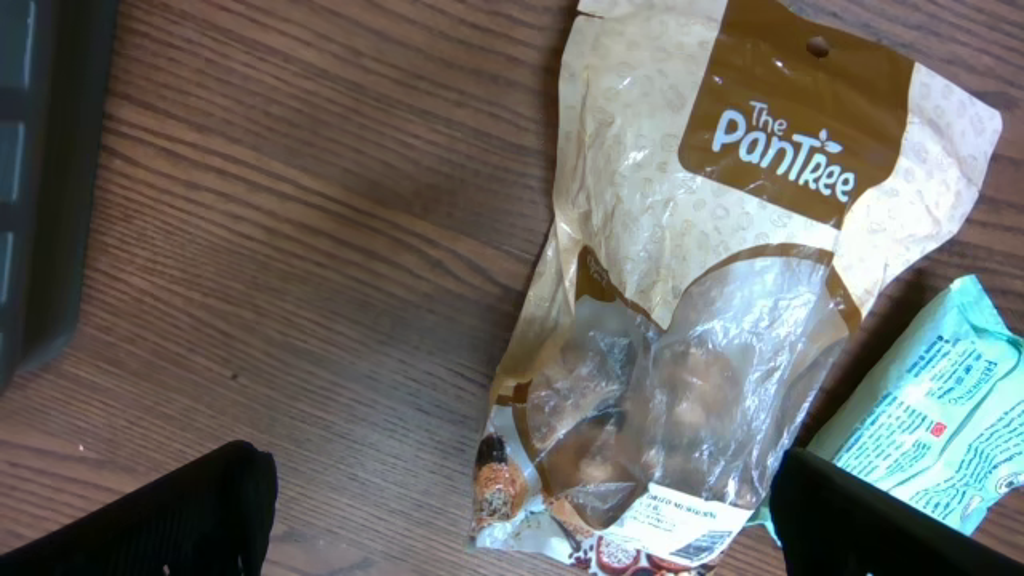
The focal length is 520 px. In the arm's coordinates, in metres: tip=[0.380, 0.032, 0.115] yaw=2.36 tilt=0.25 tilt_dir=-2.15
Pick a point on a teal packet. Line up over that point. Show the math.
Teal packet: at (922, 434)
Going straight down, the gripper lands at: (526, 312)
Gap right in the picture: about 0.146 m
Gap up in the picture: about -0.037 m
Picture right, in the arm's axes = (cos(yaw), sin(yaw)) = (cos(2.36), sin(2.36)) = (-0.710, 0.704)
Picture up, in the arm's axes = (-sin(yaw), cos(yaw)) = (-0.704, -0.710)
Move = gap right * picture right + gap up * picture up = 0.146 * (-0.710, 0.704) + (-0.037) * (-0.704, -0.710) = (-0.078, 0.129) m
New position = tip + move = (0.380, 0.032) + (-0.078, 0.129) = (0.302, 0.161) m
Distance to move = sqrt((-0.078)^2 + 0.129^2) = 0.151 m
Already lined up (within 0.02 m)? 0.151 >= 0.02, so no
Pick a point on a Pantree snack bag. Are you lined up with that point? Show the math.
Pantree snack bag: at (773, 151)
Going straight down, the gripper lands at: (526, 312)
Gap right in the picture: about 0.075 m
Gap up in the picture: about 0.062 m
Picture right, in the arm's axes = (cos(yaw), sin(yaw)) = (cos(2.36), sin(2.36)) = (-0.710, 0.704)
Picture up, in the arm's axes = (-sin(yaw), cos(yaw)) = (-0.704, -0.710)
Move = gap right * picture right + gap up * picture up = 0.075 * (-0.710, 0.704) + 0.062 * (-0.704, -0.710) = (-0.097, 0.009) m
New position = tip + move = (0.380, 0.032) + (-0.097, 0.009) = (0.283, 0.041) m
Distance to move = sqrt((-0.097)^2 + 0.009^2) = 0.097 m
Lined up (within 0.02 m)? 0.097 >= 0.02, so no
